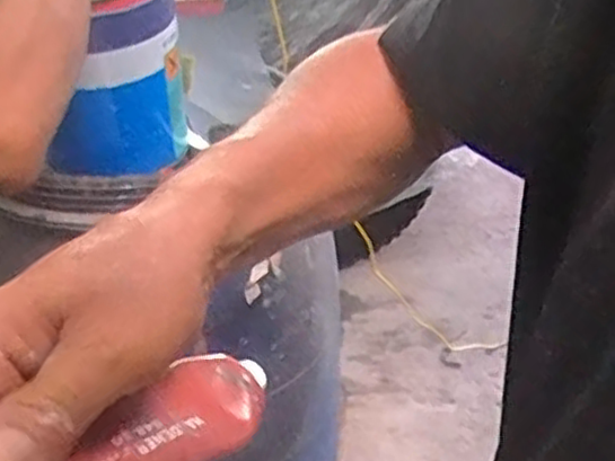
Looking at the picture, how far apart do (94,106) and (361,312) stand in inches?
62.26

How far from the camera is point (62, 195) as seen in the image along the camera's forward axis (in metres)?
0.77

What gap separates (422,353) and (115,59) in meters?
1.58

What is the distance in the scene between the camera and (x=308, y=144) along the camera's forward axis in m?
0.37

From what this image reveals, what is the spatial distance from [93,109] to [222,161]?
1.569ft

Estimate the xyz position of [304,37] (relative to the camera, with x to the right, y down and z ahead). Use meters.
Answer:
(-0.012, -0.502, 2.084)

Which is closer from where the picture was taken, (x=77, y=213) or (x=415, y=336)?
(x=77, y=213)

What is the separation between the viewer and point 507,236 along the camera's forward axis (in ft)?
8.53

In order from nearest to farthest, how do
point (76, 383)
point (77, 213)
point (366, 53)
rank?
point (76, 383) → point (366, 53) → point (77, 213)

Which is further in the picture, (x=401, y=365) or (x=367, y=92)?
(x=401, y=365)

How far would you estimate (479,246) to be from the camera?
252.4 centimetres

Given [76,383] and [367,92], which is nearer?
[76,383]

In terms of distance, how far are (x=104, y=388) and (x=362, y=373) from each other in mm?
1864

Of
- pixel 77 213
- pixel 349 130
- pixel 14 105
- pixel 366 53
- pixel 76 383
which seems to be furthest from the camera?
pixel 77 213

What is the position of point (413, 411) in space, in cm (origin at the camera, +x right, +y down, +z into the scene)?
(26.3, 45.4, 198.0)

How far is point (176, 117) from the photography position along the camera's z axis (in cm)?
83.2

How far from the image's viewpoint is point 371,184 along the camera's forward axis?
1.387ft

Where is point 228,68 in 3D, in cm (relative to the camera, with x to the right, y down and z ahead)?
(-21.4, -43.5, 211.9)

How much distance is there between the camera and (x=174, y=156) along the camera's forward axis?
2.798ft

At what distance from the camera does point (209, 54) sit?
6.712ft

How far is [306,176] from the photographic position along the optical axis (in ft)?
1.22

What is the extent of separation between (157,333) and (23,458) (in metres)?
0.06

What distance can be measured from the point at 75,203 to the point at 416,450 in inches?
51.78
